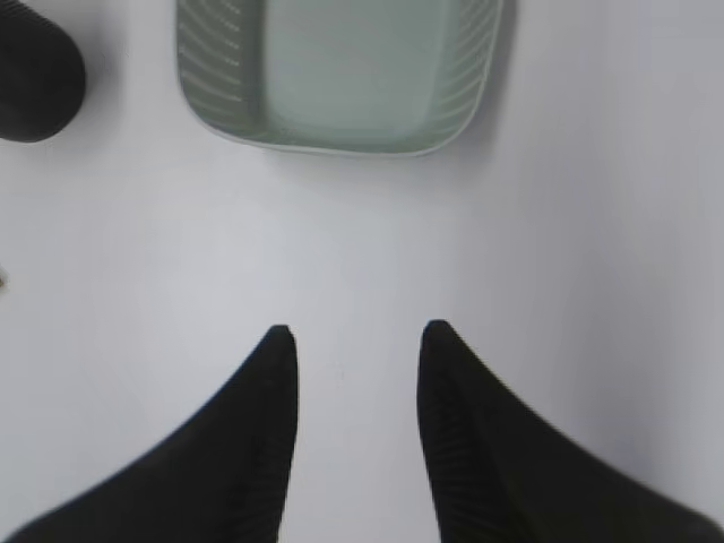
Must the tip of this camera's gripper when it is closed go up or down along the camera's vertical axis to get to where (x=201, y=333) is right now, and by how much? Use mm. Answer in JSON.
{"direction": "down", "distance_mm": 27}

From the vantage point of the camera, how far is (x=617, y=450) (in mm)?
356

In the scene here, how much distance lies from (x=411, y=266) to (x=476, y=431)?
0.273 m

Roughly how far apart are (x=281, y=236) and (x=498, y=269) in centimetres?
13.9

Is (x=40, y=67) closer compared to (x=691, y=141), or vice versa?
(x=40, y=67)

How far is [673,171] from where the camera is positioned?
0.343 m

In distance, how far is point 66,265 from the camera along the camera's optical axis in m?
0.353

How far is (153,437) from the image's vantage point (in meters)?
0.360

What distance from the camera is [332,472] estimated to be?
14.17 inches

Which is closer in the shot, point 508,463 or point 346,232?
point 508,463

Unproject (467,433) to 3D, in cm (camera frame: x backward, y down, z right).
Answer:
(-8.0, 2.6, 1.5)

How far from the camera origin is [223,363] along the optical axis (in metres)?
0.356

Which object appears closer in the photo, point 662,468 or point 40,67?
point 40,67

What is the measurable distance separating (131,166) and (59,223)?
58 mm

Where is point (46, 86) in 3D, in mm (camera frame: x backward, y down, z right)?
(-307, -90, -174)

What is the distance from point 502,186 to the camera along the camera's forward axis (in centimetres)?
34.6

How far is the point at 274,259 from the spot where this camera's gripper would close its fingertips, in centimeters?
23.8

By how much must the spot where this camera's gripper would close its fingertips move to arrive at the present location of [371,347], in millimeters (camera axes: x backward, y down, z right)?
(-233, 37, 6)

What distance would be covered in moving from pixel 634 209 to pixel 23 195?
38.1cm

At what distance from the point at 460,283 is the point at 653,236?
0.121m

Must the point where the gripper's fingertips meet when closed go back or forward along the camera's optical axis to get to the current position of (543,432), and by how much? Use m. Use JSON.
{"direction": "back", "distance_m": 0.043}

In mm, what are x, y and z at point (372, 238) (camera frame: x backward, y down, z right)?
(-350, -8, 5)

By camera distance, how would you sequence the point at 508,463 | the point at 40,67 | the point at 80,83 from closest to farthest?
the point at 508,463
the point at 40,67
the point at 80,83

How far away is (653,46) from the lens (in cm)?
33.8

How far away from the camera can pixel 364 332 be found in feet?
1.160

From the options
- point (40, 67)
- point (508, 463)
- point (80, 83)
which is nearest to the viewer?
point (508, 463)

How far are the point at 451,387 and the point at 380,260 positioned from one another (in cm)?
26.0
